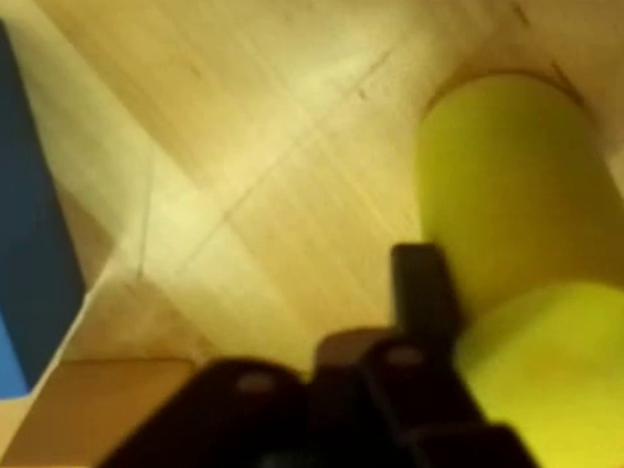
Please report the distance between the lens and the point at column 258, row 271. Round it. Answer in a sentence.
The distance between the lens and the point at column 258, row 271 is 24 centimeters.

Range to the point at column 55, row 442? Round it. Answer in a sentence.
In camera coordinates, the point at column 55, row 442 has a depth of 23 centimeters.

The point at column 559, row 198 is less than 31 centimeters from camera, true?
Yes.

